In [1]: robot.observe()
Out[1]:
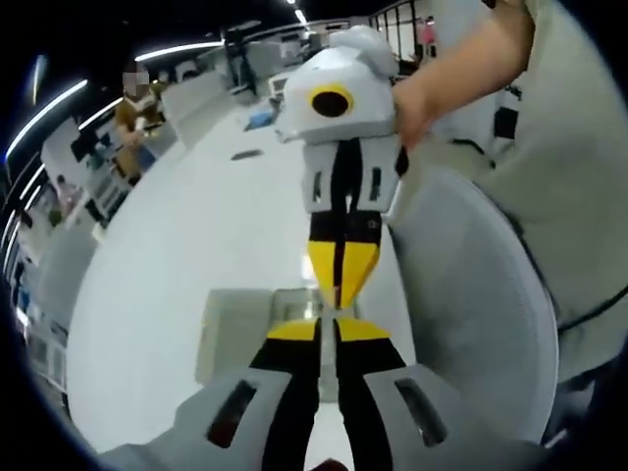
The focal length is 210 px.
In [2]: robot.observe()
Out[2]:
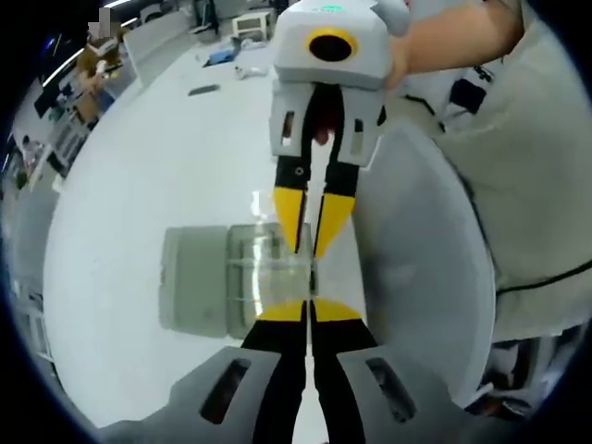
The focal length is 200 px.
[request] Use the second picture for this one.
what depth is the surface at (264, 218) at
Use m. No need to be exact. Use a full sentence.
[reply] The distance between the lens and the surface at (264, 218) is 0.33 meters.
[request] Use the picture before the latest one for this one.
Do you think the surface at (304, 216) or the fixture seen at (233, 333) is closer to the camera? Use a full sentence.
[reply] Between the surface at (304, 216) and the fixture seen at (233, 333), the one that comes first in depth is the fixture seen at (233, 333).
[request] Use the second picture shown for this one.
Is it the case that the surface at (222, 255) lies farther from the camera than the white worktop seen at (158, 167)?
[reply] Nope
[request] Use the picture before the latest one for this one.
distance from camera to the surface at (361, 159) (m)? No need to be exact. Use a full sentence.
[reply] The distance from the camera to the surface at (361, 159) is 0.17 meters.
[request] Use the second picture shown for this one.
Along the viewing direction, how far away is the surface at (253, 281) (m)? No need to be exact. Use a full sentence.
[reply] Measured from the camera, the surface at (253, 281) is 0.28 meters away.
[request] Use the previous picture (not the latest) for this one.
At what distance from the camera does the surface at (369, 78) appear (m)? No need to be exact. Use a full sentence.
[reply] The scene depth at the surface at (369, 78) is 0.10 meters.
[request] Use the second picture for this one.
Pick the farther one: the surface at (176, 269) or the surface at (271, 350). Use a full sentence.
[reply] Of the two, the surface at (176, 269) and the surface at (271, 350), the farther is the surface at (176, 269).
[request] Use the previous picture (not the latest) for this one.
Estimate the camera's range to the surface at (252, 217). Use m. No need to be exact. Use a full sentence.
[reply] The surface at (252, 217) has a depth from the camera of 0.46 meters.
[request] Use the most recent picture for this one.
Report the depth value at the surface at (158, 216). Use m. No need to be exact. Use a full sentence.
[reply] In camera coordinates, the surface at (158, 216) has a depth of 0.32 meters.
